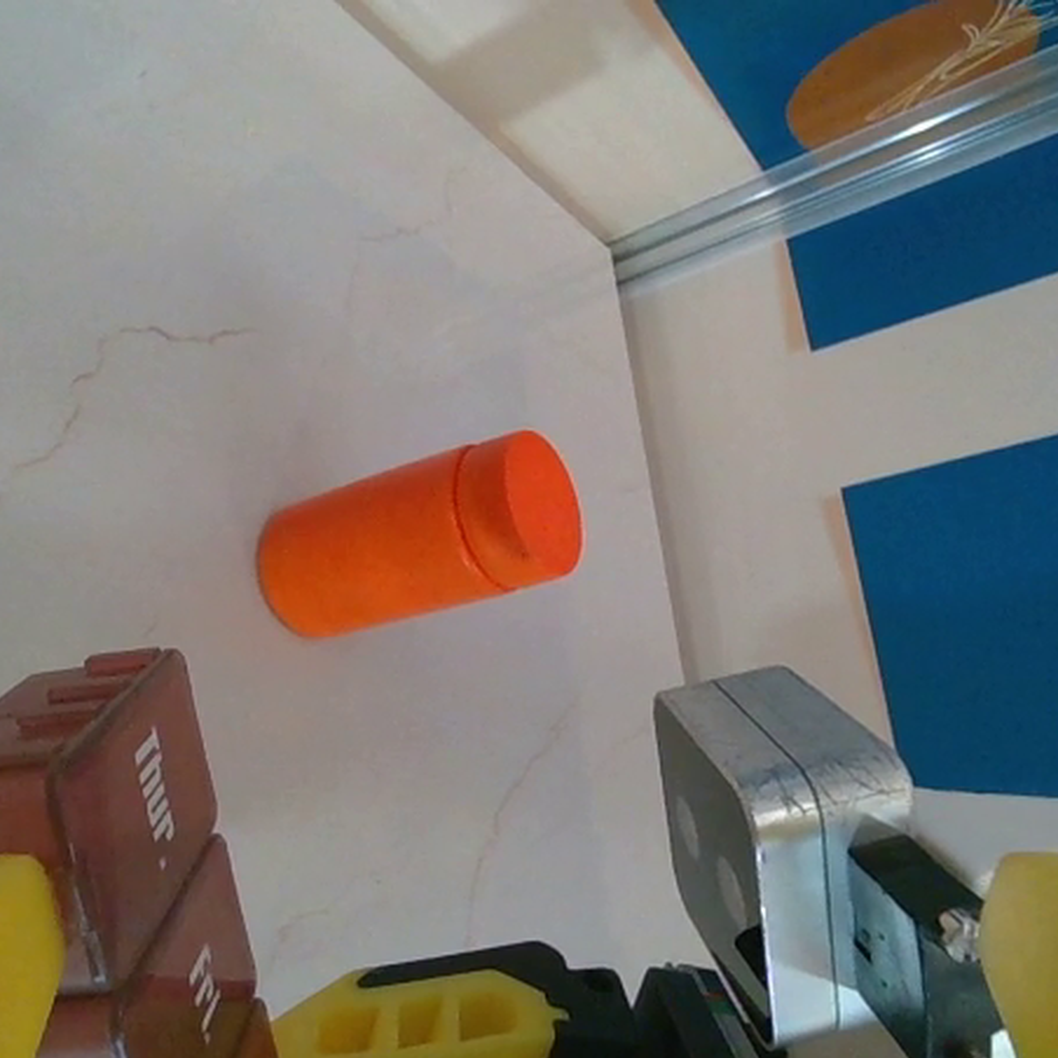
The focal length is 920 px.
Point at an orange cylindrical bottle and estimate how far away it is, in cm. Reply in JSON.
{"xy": [464, 525], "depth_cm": 29.1}
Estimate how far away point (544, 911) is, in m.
0.444
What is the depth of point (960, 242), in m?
0.661
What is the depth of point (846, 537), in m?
0.676
